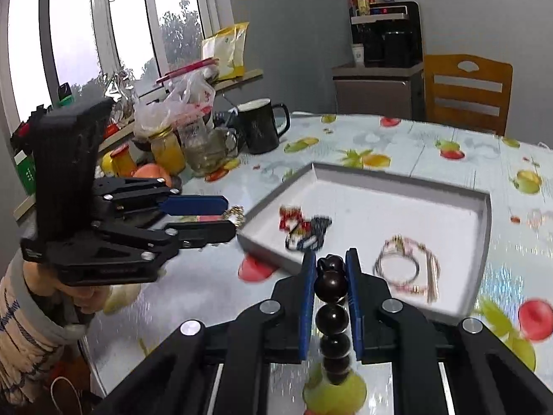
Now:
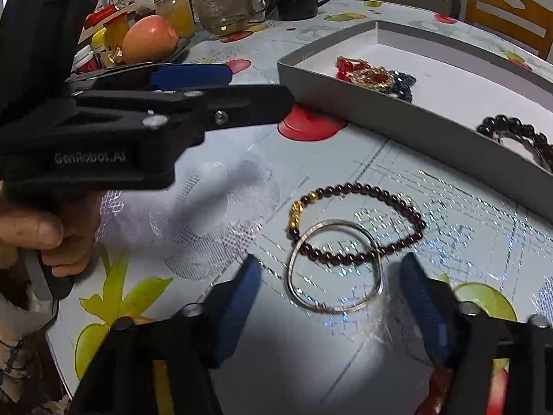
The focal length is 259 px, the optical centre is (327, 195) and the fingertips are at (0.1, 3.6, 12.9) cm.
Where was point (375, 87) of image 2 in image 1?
[300, 236]
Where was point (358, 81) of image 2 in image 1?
[289, 232]
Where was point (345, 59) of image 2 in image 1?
[285, 209]
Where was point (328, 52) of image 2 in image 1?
[273, 204]
